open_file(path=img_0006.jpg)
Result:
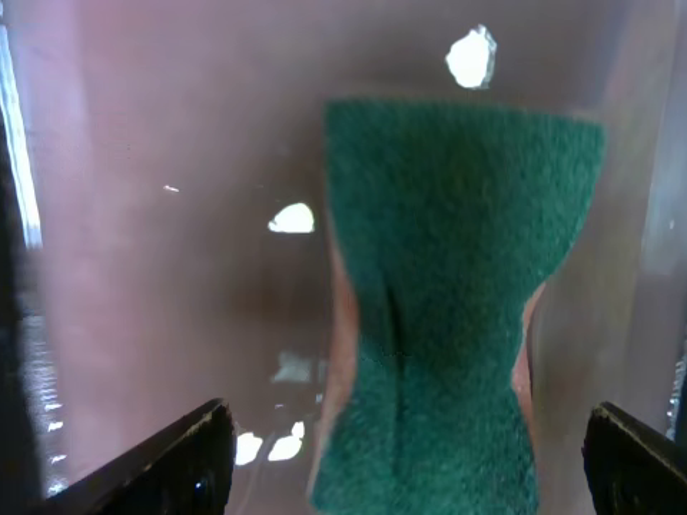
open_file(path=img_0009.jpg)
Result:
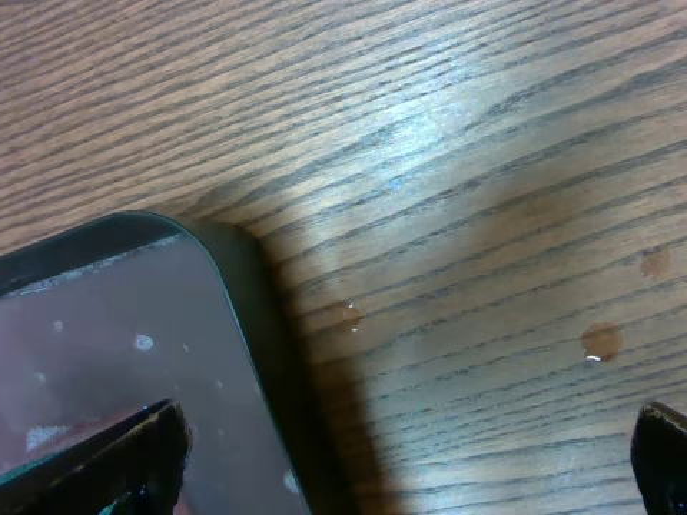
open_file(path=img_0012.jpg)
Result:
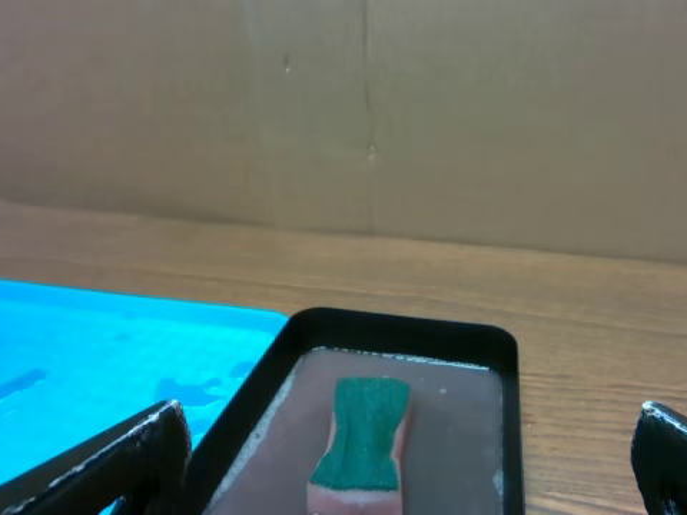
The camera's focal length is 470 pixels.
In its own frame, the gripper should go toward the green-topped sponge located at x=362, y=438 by 0.029 meters left and 0.152 meters down.
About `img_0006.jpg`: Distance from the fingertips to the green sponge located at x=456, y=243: 0.039 meters.
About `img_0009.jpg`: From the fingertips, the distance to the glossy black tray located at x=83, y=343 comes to 0.150 meters.
